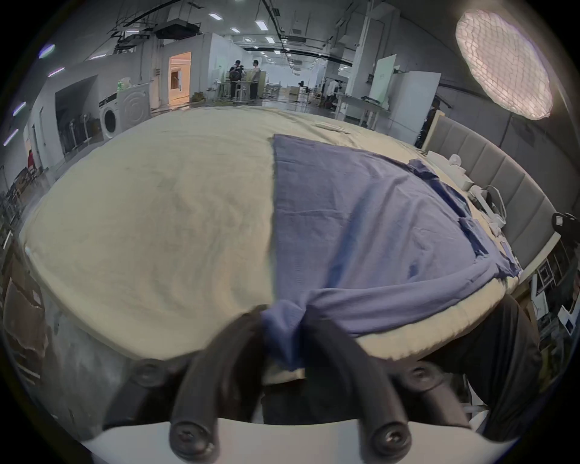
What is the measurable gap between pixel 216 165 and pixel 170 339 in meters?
0.257

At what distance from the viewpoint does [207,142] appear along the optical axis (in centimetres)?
33.1

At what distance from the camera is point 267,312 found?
96mm

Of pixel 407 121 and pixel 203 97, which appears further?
pixel 203 97

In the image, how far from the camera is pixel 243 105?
31.59 inches

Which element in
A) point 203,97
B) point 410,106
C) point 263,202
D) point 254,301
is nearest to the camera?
point 254,301

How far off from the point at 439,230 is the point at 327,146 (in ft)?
1.070

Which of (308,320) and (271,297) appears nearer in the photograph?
(308,320)

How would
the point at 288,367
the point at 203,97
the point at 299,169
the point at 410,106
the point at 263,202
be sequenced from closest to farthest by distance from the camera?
the point at 288,367 < the point at 263,202 < the point at 299,169 < the point at 410,106 < the point at 203,97

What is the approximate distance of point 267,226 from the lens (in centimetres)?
17.8

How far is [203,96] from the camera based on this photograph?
437.0 centimetres

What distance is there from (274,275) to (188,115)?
0.884 meters

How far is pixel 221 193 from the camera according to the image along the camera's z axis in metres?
0.206

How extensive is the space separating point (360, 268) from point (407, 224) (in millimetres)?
137

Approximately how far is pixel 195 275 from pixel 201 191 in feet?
0.402

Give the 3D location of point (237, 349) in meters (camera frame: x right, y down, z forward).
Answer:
(-0.023, 0.052, 0.062)

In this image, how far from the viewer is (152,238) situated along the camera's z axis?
0.467 feet

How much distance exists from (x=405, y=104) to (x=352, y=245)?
385.4 centimetres

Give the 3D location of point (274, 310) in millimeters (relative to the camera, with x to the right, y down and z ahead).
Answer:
(-10, 48, 98)

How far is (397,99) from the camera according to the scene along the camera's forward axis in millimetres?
2401

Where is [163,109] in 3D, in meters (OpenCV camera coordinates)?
(-4.148, -4.040, 3.610)

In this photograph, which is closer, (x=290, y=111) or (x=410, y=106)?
(x=290, y=111)

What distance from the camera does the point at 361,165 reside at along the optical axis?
352 millimetres
